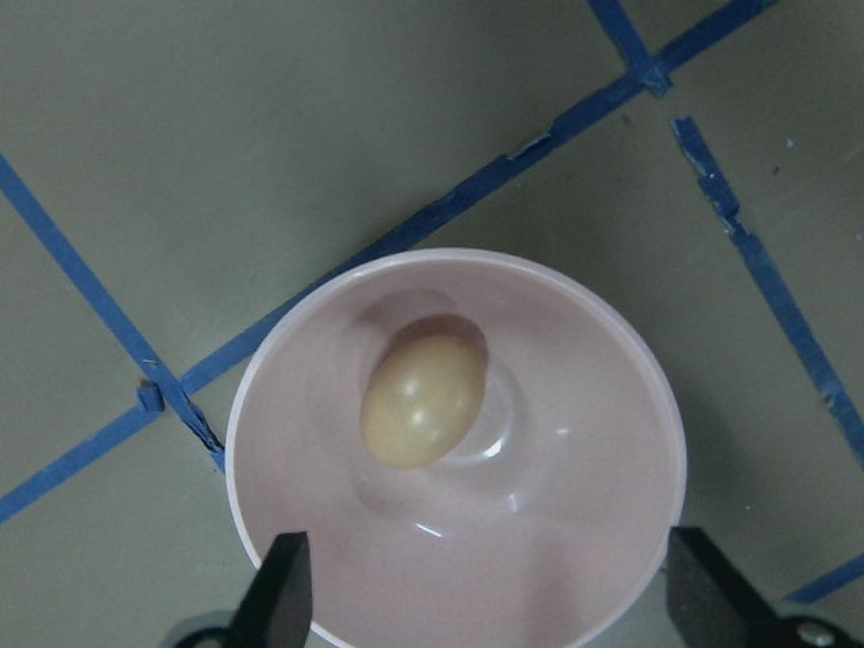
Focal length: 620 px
[INFO] depth at the pink bowl (millimeters): 232
[INFO] width across the light-brown egg (millimeters): 45
